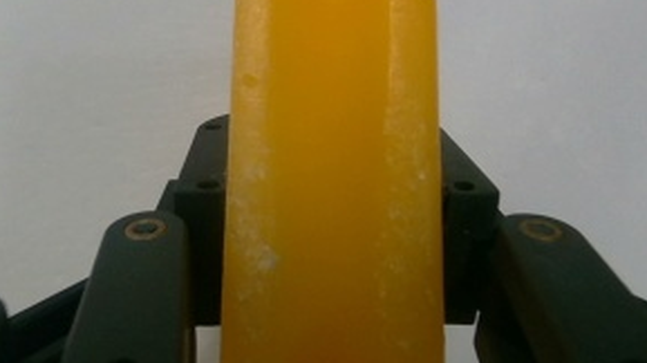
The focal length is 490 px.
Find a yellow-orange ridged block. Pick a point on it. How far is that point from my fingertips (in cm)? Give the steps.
Where the fingertips would meet: at (327, 174), depth ~ 11.2 cm
Yellow-orange ridged block: at (332, 294), depth ~ 7.0 cm
Forward = object depth - fingertip depth = 7.0 - 11.2 = -4.2 cm
Right of the fingertips ~ -0.3 cm
Down from the fingertips ~ 1.7 cm
Distance = sqrt(forward**2 + right**2 + down**2) = sqrt((-4.2)**2 + (-0.3)**2 + 1.7**2) = 4.5 cm
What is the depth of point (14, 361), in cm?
6.3
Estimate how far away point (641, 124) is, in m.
0.16
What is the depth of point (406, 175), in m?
0.07
